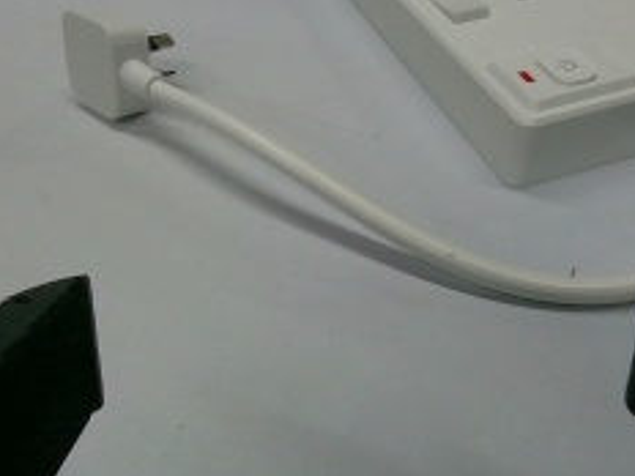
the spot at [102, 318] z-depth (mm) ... 165
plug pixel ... [102, 61]
